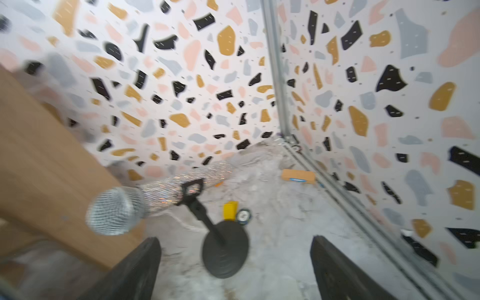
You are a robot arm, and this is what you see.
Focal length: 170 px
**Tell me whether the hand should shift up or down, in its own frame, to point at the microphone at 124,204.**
Down.

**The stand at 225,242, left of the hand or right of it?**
Left.

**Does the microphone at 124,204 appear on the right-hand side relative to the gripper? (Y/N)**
N.

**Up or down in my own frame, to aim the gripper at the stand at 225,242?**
Down.

